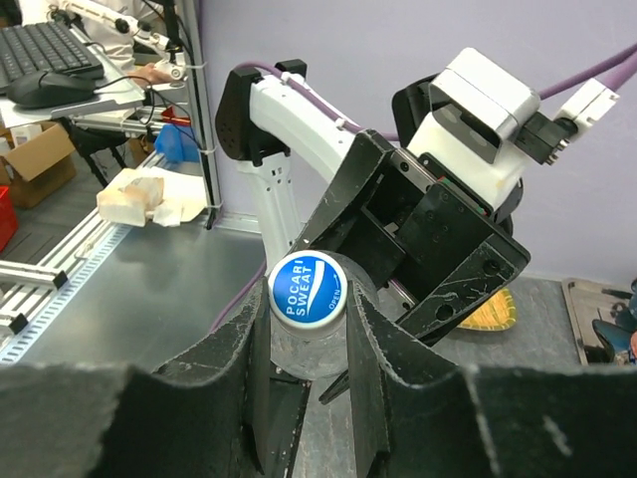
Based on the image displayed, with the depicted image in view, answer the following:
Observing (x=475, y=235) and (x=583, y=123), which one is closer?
(x=583, y=123)

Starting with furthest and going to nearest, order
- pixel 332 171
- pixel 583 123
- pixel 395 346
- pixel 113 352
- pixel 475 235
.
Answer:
pixel 113 352 → pixel 332 171 → pixel 475 235 → pixel 583 123 → pixel 395 346

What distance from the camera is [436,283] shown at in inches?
8.78

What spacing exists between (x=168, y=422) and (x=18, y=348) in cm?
79.2

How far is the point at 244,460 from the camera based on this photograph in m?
0.07

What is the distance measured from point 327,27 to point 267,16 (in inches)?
4.19

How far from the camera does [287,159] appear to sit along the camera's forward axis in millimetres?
523

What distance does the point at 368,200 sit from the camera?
23.8 centimetres

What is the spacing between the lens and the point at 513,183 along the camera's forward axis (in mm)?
200

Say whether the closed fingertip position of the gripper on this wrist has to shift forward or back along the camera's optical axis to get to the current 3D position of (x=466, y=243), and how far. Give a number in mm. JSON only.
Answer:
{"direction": "forward", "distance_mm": 53}

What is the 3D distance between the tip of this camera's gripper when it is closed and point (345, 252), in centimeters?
11.6

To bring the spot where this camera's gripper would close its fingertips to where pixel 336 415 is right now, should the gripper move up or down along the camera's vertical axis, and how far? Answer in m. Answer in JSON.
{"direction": "down", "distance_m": 0.246}

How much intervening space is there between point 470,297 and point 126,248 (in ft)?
2.68

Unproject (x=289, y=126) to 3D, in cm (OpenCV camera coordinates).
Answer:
(-2.9, -11.8, 40.8)

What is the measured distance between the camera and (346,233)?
0.784 feet

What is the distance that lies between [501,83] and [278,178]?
0.38 metres

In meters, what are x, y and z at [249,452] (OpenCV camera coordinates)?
(-0.013, 0.041, 0.074)

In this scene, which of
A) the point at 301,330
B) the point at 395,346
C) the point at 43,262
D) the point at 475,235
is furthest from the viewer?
the point at 43,262

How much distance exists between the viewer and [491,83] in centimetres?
16.1

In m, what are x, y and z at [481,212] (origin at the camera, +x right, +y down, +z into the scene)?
(0.083, -0.014, 0.197)

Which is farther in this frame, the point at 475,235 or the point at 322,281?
the point at 475,235

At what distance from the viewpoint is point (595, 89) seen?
0.510 ft

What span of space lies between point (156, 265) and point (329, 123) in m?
0.57

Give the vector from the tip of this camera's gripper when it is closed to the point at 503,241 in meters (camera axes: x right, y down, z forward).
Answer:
(0.091, -0.020, 0.037)

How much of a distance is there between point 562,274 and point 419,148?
80.5 cm

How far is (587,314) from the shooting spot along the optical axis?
2.487ft
